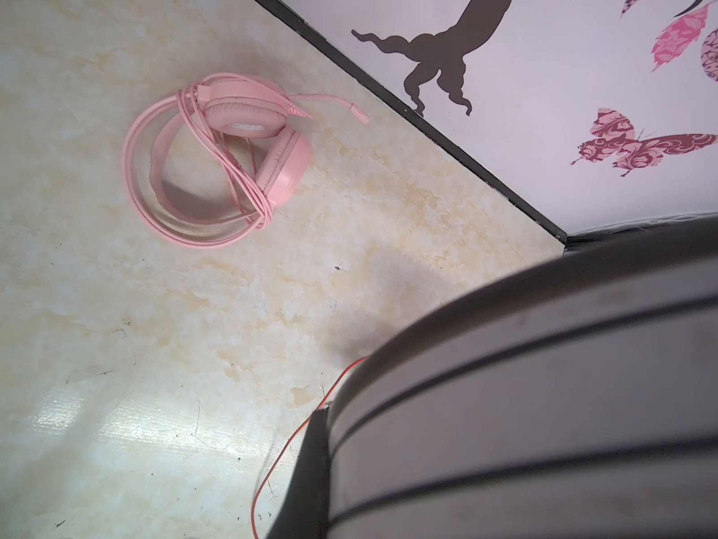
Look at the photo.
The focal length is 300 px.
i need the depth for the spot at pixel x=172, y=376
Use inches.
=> 15.0 in.
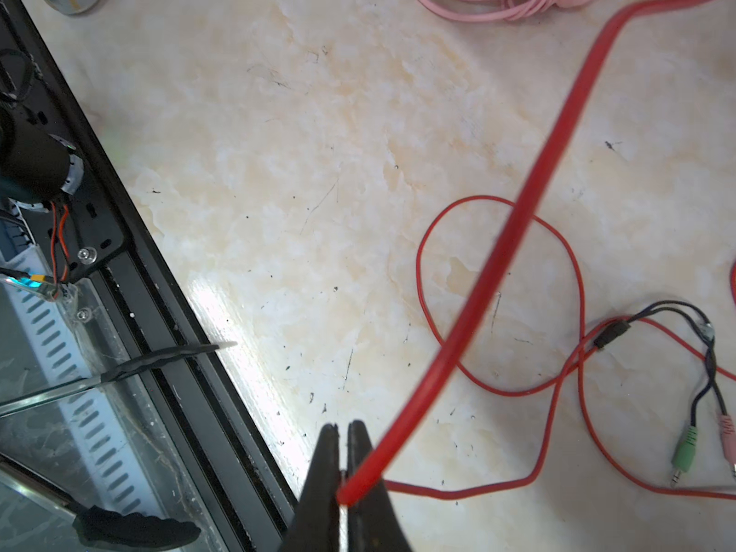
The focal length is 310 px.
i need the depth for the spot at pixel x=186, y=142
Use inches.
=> 11.5 in.
